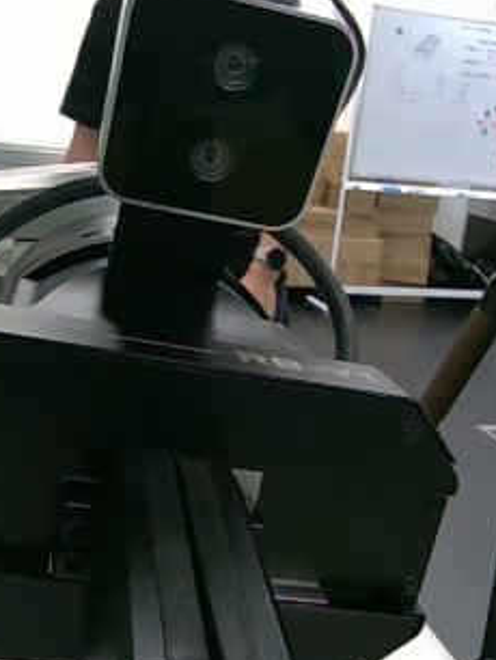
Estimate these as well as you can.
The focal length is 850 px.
Q1. Which is closer: the surface at (486, 160), the surface at (149, 42)? Answer in a sentence.
A1. In the depth comparison of the surface at (486, 160) and the surface at (149, 42), the closer one is the surface at (149, 42).

Q2. Which is closer: the surface at (229, 240), the surface at (253, 91)? Answer in a sentence.
A2. In the depth comparison of the surface at (229, 240) and the surface at (253, 91), the closer one is the surface at (253, 91).

Q3. Which is closer: the surface at (238, 234), the surface at (95, 544)? Answer in a sentence.
A3. In the depth comparison of the surface at (238, 234) and the surface at (95, 544), the closer one is the surface at (95, 544).

Q4. Depth reading at the surface at (277, 466) (inches)? Answer in a sentence.
A4. The distance between the camera and the surface at (277, 466) comes out to 6.4 inches.

Q5. Tell me the distance between the surface at (238, 234) and the surface at (277, 466). (in inches) Answer in a sentence.
A5. The vector from the surface at (238, 234) to the surface at (277, 466) has a length of 2.1 inches.

